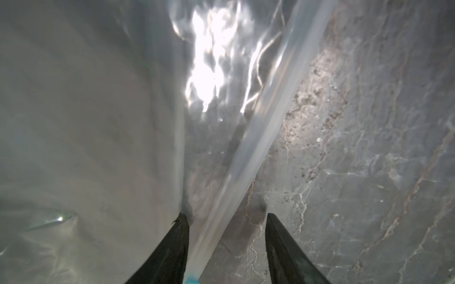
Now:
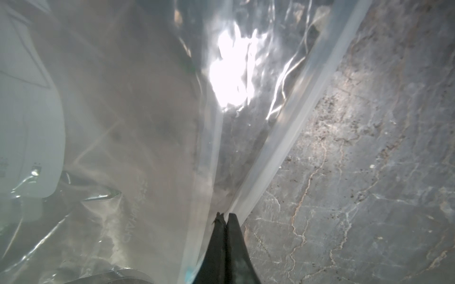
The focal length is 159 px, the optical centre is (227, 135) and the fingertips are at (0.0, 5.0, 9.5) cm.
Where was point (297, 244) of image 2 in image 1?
[255, 234]
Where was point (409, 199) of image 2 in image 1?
[358, 170]
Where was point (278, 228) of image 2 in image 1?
[233, 221]
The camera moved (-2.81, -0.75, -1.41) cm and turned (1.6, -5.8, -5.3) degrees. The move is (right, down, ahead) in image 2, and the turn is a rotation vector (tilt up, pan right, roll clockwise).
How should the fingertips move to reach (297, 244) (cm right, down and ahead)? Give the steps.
In image 1: (255, 234)
Lens distortion: small
With the camera's turn undone = (255, 234) rotated by (-1.6, 5.8, 5.3) degrees = (263, 245)
Parallax in x = 263 − 297 = -34 px
Pixels from centre = 263 − 227 = 36 px
Depth = (focal length × move right − pixels from centre × move ahead) ÷ parallax = (159 × (-2.81) − 36 × (-1.41)) ÷ (-34) = (-446.79 − (-50.76)) ÷ (-34) = -396.03 ÷ (-34) = 11.6 cm
Right of the camera ≈ 5.1 cm
Down from the camera ≈ 7.5 cm
Offset = (right, down, depth) − fingertips = (5.1, 7.5, 11.6) − (0.0, 5.0, 9.5) = (5.1, 2.5, 2.1) cm
Would closing now pinch that exact spot? no
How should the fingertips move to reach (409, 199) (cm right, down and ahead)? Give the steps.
In image 1: (358, 170)
Lens distortion: small
With the camera's turn undone = (358, 170) rotated by (-1.6, 5.8, 5.3) degrees = (384, 192)
Parallax in x = 384 − 409 = -25 px
Pixels from centre = 384 − 227 = 157 px
Depth = (focal length × move right − pixels from centre × move ahead) ÷ parallax = (159 × (-2.81) − 157 × (-1.41)) ÷ (-25) = (-446.79 − (-221.37)) ÷ (-25) = -225.42 ÷ (-25) = 9.0 cm
Right of the camera ≈ 10.4 cm
Down from the camera ≈ 3.4 cm
Offset = (right, down, depth) − fingertips = (10.4, 3.4, 9.0) − (0.0, 5.0, 9.5) = (10.4, -1.6, -0.5) cm
Would closing now pinch that exact spot? no
